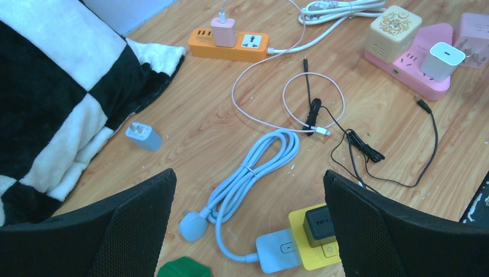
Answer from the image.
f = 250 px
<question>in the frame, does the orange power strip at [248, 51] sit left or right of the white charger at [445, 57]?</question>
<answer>left</answer>
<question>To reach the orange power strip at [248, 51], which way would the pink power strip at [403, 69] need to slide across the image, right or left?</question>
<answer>left</answer>
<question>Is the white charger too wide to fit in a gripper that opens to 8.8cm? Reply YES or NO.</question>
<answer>NO</answer>
